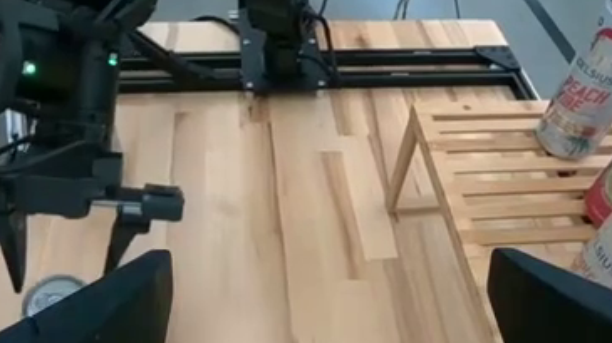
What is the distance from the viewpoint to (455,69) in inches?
34.66

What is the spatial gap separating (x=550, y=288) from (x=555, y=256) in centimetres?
41.2

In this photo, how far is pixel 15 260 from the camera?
1.376 ft

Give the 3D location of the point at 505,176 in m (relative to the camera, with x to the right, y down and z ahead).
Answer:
(0.187, 0.005, 0.515)

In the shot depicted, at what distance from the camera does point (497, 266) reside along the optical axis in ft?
0.346

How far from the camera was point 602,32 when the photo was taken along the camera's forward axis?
45.0 centimetres

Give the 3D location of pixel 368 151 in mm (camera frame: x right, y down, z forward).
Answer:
(85, -28, 758)

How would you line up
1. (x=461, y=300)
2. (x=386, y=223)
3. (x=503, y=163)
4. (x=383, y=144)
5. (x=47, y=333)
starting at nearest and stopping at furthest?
(x=47, y=333) < (x=503, y=163) < (x=461, y=300) < (x=386, y=223) < (x=383, y=144)

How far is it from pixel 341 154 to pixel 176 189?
1.155ft

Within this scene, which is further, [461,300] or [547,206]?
[461,300]

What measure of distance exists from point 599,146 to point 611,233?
0.256m

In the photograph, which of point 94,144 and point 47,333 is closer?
point 47,333

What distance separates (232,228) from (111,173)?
27.5 cm

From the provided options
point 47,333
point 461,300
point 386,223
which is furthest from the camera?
point 386,223

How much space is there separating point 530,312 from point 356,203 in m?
0.603

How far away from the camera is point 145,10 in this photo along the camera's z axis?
41.6 centimetres

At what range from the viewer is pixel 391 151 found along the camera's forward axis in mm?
761

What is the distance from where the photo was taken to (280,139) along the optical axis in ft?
2.495

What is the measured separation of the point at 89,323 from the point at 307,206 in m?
0.618

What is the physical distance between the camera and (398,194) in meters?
0.672

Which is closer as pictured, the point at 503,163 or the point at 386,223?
the point at 503,163

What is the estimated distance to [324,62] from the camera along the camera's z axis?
840 mm

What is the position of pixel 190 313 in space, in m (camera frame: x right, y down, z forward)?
(-0.125, 0.154, 0.577)
